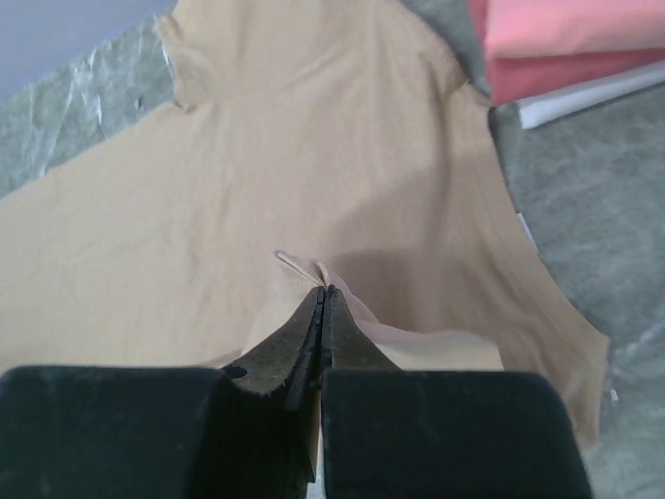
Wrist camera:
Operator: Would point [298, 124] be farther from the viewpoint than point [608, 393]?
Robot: yes
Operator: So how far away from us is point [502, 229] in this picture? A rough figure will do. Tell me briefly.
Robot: Measured from the camera, point [502, 229] is 29 cm away.
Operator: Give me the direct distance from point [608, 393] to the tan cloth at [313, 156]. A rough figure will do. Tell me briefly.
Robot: The 3D distance between point [608, 393] and the tan cloth at [313, 156] comes to 27 cm.
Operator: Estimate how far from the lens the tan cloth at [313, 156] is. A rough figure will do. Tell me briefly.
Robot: In this image, the depth of the tan cloth at [313, 156] is roughly 34 cm.
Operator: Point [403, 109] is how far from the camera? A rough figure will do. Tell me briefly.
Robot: In this image, the depth of point [403, 109] is roughly 32 cm.
